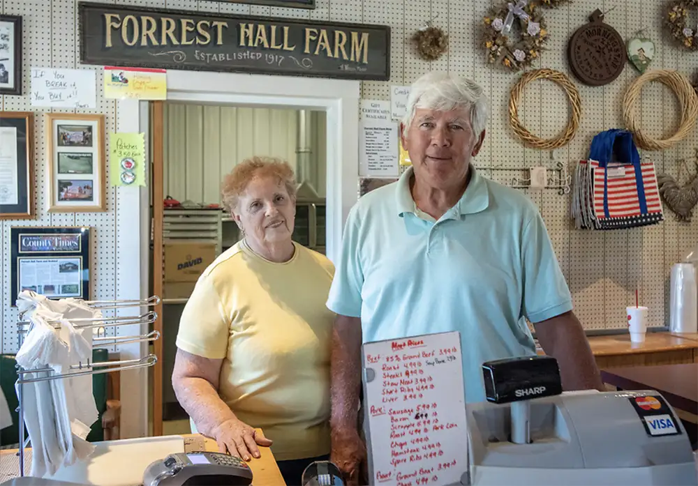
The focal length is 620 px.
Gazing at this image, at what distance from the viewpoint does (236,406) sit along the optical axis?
1736 millimetres

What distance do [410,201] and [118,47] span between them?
65.0 inches

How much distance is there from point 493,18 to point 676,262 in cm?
164

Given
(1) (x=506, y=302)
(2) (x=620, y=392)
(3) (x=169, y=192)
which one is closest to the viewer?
(2) (x=620, y=392)

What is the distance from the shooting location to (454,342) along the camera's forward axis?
0.84m

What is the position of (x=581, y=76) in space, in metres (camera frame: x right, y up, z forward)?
(1.17, 0.84, 3.13)

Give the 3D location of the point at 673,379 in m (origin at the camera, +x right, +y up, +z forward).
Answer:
(1.07, -0.45, 2.06)

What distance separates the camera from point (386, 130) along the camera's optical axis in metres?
2.93

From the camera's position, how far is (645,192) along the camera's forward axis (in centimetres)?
311

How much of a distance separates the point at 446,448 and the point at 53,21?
2.48m

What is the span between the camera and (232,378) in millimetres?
1749

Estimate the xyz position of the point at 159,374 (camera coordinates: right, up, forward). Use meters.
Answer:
(-0.84, -0.58, 2.75)

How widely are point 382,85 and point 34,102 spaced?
1.50 m

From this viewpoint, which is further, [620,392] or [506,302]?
[506,302]

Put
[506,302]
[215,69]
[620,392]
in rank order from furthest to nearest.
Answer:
[215,69] > [506,302] > [620,392]

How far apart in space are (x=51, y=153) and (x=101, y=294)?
0.62 m

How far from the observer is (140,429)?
2.71m

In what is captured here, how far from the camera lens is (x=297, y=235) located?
16.1 feet

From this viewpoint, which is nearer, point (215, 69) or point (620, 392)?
point (620, 392)

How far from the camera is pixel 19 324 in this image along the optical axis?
1176 mm

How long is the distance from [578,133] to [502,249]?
6.22 ft

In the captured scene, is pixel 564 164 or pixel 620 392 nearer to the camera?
pixel 620 392

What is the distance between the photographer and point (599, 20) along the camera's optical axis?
3.15 metres
